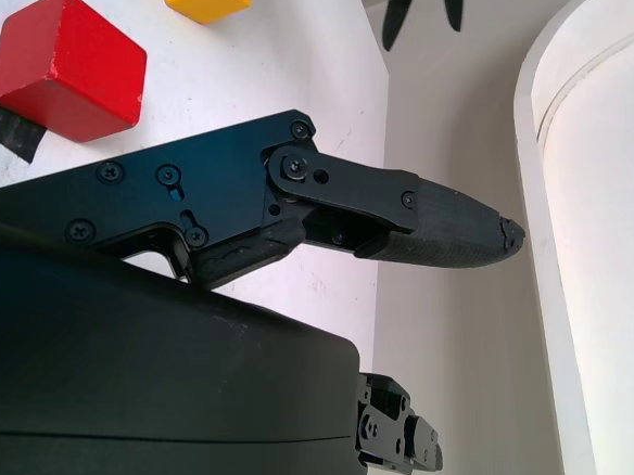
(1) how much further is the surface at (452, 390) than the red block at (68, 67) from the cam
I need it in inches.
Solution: My estimate is 21 inches.
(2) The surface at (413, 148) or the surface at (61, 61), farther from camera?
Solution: It would be the surface at (413, 148).
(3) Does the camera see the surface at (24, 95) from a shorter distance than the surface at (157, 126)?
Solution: Yes
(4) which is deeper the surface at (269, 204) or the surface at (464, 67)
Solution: The surface at (464, 67) sits farther back.
